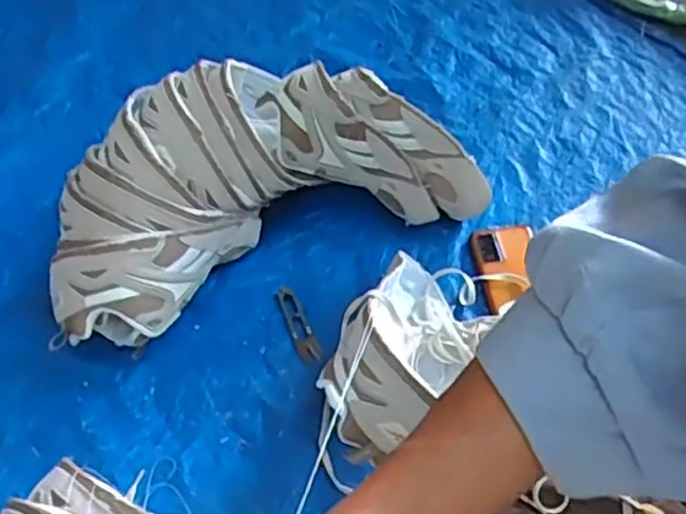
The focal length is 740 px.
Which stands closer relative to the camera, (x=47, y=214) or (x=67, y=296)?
(x=67, y=296)

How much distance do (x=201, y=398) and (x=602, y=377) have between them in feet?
1.884

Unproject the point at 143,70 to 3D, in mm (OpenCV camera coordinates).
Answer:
(-296, -278, 1094)

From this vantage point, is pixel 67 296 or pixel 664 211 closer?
pixel 664 211

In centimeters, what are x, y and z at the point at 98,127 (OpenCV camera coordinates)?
(-34.0, -18.0, 102.3)

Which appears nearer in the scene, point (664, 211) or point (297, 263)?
point (664, 211)

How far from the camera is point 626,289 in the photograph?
0.856 ft

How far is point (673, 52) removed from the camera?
41.35 inches

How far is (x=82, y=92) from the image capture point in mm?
1066

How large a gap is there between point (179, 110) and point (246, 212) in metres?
0.130

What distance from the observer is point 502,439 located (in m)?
0.258

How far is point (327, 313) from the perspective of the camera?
0.831m

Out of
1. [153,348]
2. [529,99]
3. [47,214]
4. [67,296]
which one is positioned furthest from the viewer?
[529,99]

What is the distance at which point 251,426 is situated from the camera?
2.459ft

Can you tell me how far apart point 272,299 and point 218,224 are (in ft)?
0.392

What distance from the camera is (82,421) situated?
0.759 metres

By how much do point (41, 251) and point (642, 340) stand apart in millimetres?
773

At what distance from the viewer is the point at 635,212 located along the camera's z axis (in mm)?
291

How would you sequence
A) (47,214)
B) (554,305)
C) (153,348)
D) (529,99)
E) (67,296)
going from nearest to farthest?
(554,305) < (67,296) < (153,348) < (47,214) < (529,99)

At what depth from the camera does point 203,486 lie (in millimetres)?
714

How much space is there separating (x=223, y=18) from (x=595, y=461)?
1017mm

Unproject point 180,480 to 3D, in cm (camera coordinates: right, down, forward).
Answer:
(-15.9, 21.9, 72.0)

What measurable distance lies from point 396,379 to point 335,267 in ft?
0.860
